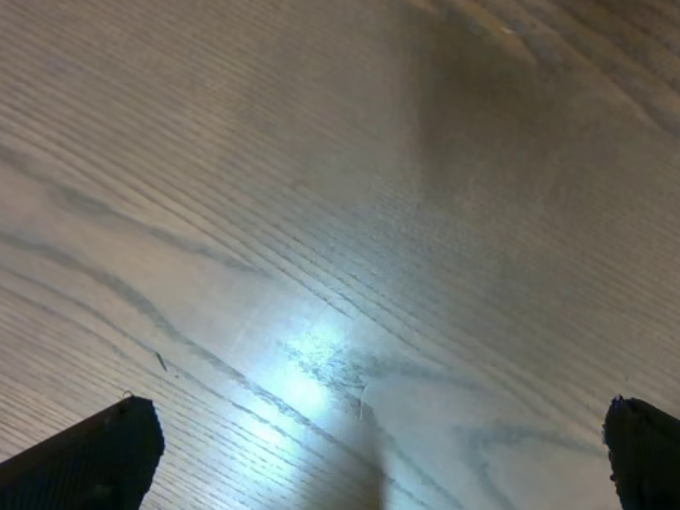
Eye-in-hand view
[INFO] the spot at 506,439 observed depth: 29.1 centimetres
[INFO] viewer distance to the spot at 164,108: 30.1 centimetres
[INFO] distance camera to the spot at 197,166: 30.2 centimetres
